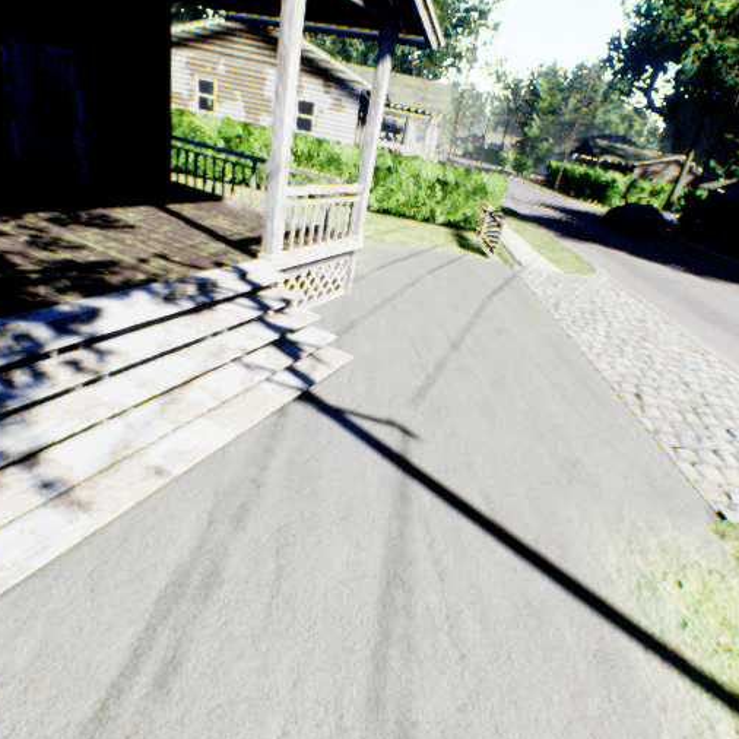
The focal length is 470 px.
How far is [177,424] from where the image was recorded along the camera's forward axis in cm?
425

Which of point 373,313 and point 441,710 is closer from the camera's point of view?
point 441,710

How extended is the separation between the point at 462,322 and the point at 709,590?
5.76m

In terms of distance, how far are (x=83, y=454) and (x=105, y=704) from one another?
1757mm

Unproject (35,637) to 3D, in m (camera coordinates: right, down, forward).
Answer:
(-2.00, 1.60, 2.91)

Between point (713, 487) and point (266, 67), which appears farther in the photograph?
point (266, 67)

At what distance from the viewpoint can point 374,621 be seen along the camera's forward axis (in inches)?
133

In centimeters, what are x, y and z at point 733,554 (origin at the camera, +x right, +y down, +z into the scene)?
(356, 179, 460)

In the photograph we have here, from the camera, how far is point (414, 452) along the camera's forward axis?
16.9ft

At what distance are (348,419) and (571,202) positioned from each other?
4424 centimetres

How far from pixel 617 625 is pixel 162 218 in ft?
27.2

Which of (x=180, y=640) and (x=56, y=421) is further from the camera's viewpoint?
(x=56, y=421)

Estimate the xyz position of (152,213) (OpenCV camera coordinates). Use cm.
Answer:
(-378, -272, 808)

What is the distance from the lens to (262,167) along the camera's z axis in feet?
56.1

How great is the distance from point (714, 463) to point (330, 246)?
6.44 meters

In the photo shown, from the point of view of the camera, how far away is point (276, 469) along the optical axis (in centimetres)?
453

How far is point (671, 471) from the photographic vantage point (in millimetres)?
5731

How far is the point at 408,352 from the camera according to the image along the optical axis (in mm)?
7354

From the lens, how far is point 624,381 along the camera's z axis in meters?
7.83

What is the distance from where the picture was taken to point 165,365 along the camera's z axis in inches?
184

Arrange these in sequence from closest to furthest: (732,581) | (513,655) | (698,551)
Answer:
(513,655)
(732,581)
(698,551)

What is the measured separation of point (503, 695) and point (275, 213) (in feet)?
18.9

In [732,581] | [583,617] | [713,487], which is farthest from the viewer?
[713,487]
